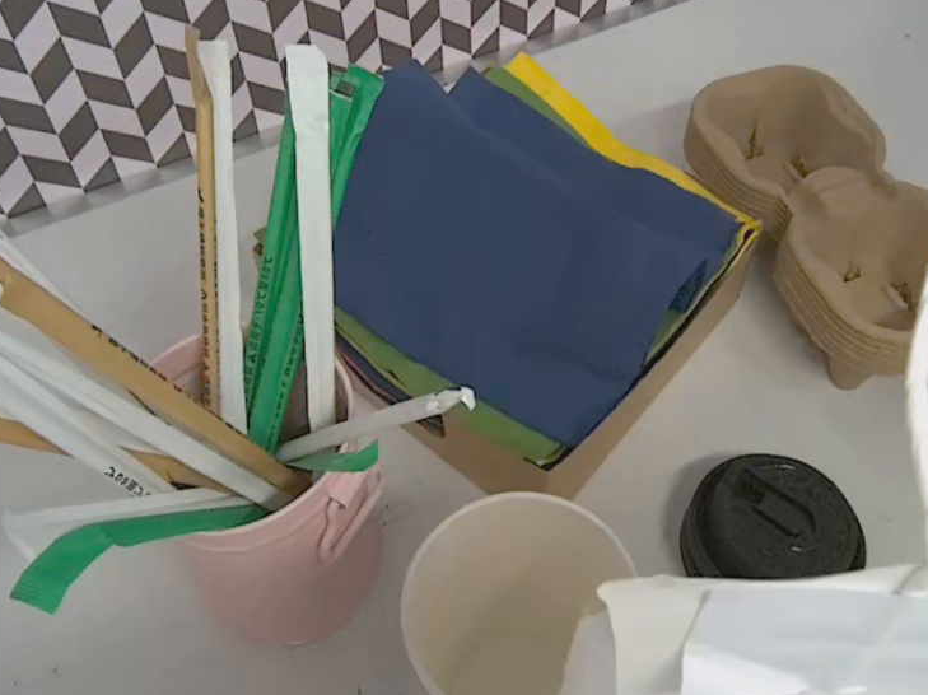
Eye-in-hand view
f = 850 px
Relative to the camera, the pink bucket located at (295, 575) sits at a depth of 36.7 centimetres.
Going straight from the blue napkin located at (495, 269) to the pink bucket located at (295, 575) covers 18.0 centimetres.
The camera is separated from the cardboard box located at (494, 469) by 44.6 centimetres.
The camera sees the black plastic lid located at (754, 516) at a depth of 42.4 centimetres.
